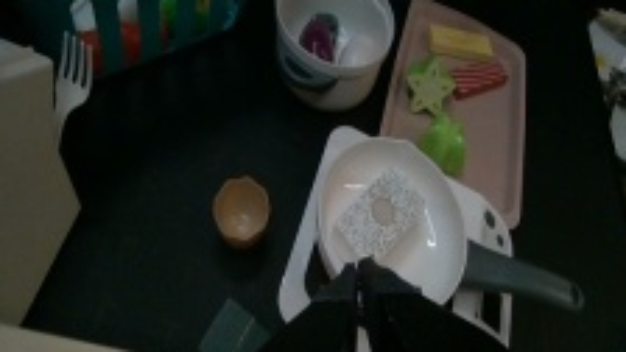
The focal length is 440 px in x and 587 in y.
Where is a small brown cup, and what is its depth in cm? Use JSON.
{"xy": [241, 210], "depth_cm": 36.1}
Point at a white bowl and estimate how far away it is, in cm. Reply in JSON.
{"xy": [333, 15], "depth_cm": 47.8}
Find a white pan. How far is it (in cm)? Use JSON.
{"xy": [454, 272], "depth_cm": 32.0}
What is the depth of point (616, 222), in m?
0.468
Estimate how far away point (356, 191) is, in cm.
34.2
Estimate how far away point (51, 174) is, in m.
0.308
